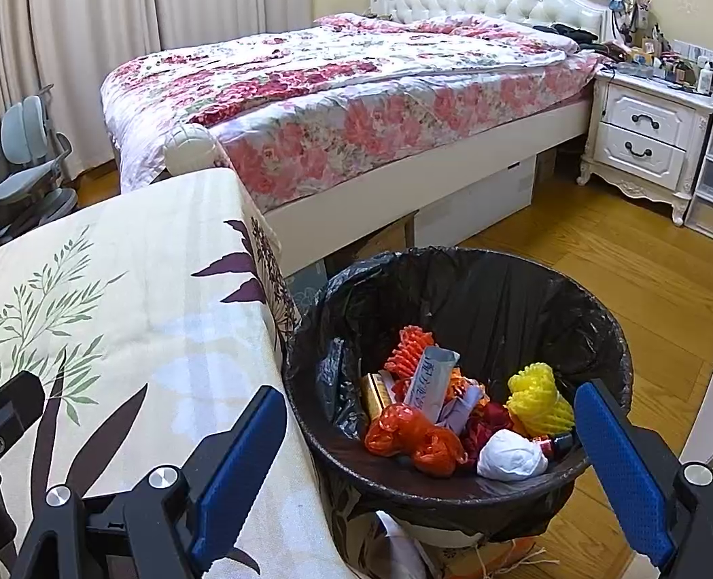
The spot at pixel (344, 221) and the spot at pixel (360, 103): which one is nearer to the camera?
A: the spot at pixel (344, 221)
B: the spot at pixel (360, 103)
B
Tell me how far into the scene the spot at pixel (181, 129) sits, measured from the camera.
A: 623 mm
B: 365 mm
A
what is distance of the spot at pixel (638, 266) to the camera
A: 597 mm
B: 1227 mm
B
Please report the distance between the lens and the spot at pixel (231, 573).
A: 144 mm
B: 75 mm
A
